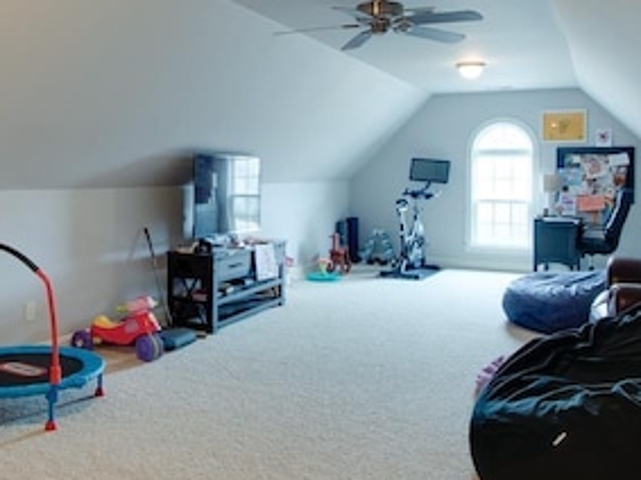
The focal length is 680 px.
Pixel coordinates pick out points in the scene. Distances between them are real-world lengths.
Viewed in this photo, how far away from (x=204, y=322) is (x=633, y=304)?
3.17 m

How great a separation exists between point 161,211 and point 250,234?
45.5 inches

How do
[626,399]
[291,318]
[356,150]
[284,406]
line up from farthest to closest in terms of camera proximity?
[356,150] > [291,318] > [284,406] > [626,399]

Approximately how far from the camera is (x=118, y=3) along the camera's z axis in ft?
12.0

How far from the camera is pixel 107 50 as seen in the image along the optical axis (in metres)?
3.92

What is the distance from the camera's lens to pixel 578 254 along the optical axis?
7.83 m

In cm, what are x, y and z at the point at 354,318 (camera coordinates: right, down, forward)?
(27, 68, 632)

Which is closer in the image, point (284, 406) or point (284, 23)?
point (284, 406)

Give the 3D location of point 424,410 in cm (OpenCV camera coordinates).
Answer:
(55, 93, 399)

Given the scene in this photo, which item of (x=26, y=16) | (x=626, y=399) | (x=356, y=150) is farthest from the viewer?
(x=356, y=150)

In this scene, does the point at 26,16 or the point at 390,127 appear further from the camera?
the point at 390,127

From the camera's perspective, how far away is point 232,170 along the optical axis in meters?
6.21

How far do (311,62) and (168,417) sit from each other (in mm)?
3353

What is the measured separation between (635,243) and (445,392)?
5.44 meters

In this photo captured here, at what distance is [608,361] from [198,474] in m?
1.94

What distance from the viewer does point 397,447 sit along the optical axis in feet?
11.4

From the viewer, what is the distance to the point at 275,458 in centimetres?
329

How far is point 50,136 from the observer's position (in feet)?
14.0

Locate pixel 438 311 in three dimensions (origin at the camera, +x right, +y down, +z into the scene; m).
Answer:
(1.06, 0.64, 6.63)

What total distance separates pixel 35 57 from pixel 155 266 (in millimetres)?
2657

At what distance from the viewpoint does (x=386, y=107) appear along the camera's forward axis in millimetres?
8226

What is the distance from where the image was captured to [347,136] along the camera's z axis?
26.9 feet
